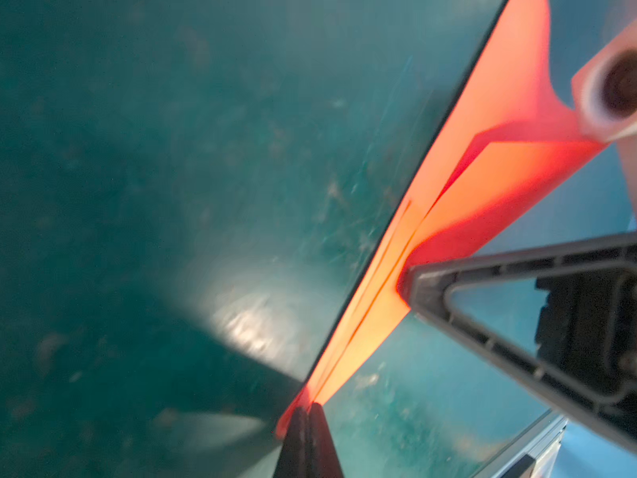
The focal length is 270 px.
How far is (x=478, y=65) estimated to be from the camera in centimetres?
10.7

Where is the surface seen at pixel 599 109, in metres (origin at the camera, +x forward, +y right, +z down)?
(0.114, 0.112, -0.048)

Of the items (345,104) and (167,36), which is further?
(345,104)

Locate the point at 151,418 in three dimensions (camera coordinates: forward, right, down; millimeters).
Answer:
(66, -43, 43)

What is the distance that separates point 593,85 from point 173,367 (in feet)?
0.58

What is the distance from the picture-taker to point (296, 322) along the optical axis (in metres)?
0.09

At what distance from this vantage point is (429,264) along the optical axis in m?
0.11

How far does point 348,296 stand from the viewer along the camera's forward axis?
0.10 m

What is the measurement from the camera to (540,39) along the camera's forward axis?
12.7 cm

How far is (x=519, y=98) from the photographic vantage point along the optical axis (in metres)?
0.13

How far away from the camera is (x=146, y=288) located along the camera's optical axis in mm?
59

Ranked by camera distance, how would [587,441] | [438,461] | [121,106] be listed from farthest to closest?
1. [587,441]
2. [438,461]
3. [121,106]

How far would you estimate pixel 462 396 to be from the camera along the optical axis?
0.18 m

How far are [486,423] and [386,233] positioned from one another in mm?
218

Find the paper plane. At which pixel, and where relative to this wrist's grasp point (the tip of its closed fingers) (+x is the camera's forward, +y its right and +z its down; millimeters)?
(467, 186), offset (30, 70, -76)

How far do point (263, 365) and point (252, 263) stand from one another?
0.105ft

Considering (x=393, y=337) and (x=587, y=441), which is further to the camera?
(x=587, y=441)

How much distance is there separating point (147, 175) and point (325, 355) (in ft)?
0.25
